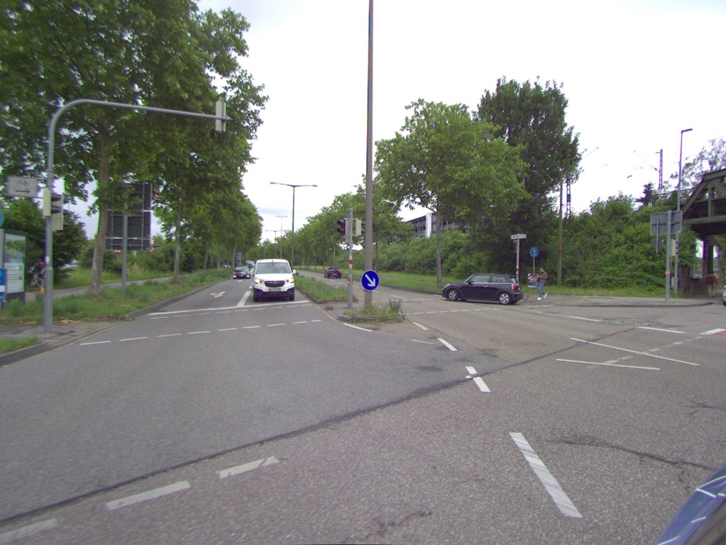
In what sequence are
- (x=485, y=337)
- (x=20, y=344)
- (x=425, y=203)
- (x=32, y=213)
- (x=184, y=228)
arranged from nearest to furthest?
(x=20, y=344), (x=485, y=337), (x=32, y=213), (x=425, y=203), (x=184, y=228)

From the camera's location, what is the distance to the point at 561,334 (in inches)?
437

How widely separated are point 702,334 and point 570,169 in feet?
89.4

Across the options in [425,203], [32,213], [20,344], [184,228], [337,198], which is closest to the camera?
[20,344]

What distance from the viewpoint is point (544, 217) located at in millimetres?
39460

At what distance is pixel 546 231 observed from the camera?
3848cm

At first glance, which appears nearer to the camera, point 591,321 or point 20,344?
point 20,344

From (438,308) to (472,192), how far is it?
11.5 metres

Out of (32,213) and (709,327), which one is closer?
(709,327)

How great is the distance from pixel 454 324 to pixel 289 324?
4538 mm

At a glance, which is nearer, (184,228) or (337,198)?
(184,228)

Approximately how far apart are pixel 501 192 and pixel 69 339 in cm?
2441

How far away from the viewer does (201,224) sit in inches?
1624

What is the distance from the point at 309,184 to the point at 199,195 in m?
20.2

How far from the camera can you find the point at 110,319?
12572 millimetres

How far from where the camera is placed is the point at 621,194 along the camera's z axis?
3765 centimetres

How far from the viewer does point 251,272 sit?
65.6 ft

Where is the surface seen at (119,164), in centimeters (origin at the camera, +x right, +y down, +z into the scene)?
(-1154, -491, 2090)

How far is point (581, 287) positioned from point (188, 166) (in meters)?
27.5

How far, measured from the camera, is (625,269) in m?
31.5

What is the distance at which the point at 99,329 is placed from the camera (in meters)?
10.8

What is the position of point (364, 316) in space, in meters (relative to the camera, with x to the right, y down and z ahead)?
(0.04, 1.16, 12.53)

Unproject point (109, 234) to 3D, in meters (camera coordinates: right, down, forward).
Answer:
(-11.33, -1.63, 19.71)
